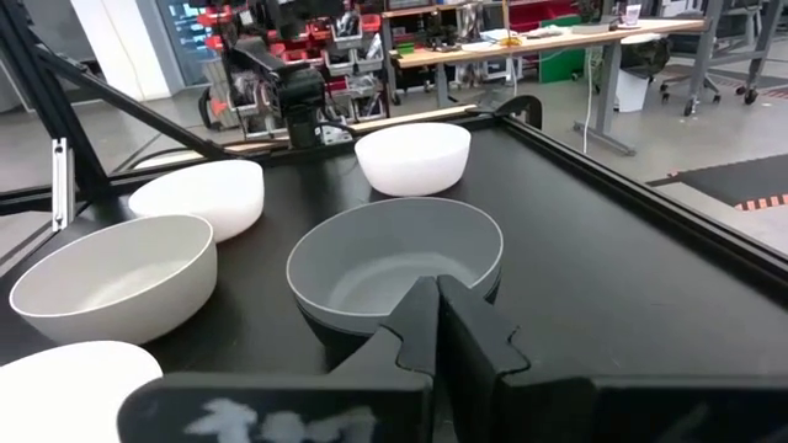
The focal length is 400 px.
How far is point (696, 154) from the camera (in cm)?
245.5
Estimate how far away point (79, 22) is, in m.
4.391
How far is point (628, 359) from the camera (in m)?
0.272
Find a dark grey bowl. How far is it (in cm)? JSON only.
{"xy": [400, 239], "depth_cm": 36.5}
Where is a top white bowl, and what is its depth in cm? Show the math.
Position in the image: (434, 158)
Edges: (358, 159), (466, 159)
Apparent size = 466 − 358 = 108 px
True size ≈ 14.2 cm
Depth = focal length × true size / apparent size = 400 × 14.2 / 108 = 52.6 cm
